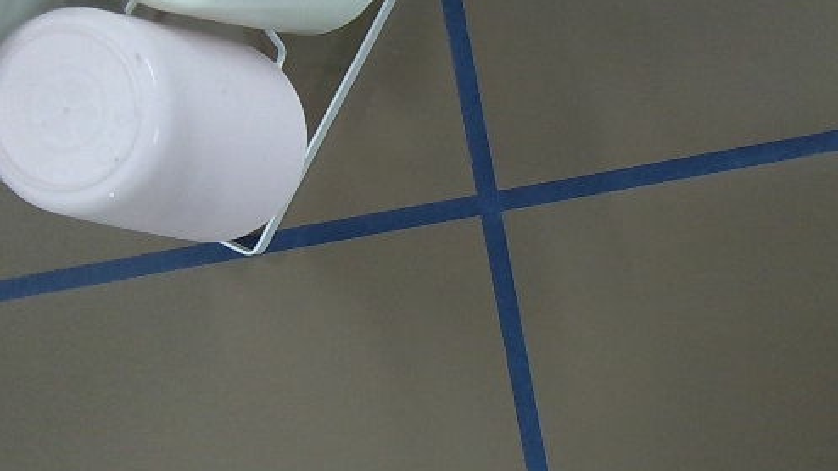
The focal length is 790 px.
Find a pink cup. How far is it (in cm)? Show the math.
Pixel: (131, 122)
Edges: (121, 225), (164, 26)
Size in pixels = √((164 - 121)² + (225 - 26)²) = 204 px
True size ≈ 5.9 cm
Depth = focal length × true size / size in pixels = 790 × 5.9 / 204 = 22.8 cm
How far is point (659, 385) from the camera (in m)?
0.377
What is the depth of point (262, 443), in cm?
37.5
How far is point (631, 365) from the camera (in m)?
0.377
